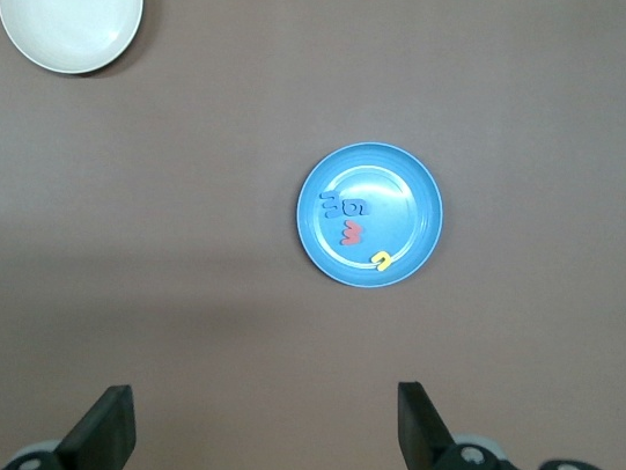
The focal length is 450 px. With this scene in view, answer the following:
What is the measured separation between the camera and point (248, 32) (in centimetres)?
60.9

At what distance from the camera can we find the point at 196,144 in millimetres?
621

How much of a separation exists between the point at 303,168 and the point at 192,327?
27.8 centimetres

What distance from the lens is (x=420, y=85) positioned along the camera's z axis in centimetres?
61.9

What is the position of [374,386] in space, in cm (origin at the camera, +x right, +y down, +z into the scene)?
(8.8, 21.8, 65.3)

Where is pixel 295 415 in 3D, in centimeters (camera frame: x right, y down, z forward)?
(-2.6, 26.2, 65.6)

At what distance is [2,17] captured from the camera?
1.874 feet

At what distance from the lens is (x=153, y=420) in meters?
0.654

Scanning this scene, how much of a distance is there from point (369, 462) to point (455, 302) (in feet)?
0.873

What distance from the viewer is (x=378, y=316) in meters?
0.645

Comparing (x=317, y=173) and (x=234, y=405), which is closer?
(x=317, y=173)

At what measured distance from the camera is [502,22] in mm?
613

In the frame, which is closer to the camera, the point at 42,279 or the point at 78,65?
the point at 78,65

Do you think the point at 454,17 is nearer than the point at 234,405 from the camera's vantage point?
Yes

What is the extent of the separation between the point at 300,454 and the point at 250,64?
1.855ft

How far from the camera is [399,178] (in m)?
0.623

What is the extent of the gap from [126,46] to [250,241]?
0.311 meters

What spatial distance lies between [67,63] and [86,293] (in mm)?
324

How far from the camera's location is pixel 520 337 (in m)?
0.650

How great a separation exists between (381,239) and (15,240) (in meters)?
0.526

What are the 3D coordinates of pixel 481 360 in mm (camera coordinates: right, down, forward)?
(242, 180, 652)
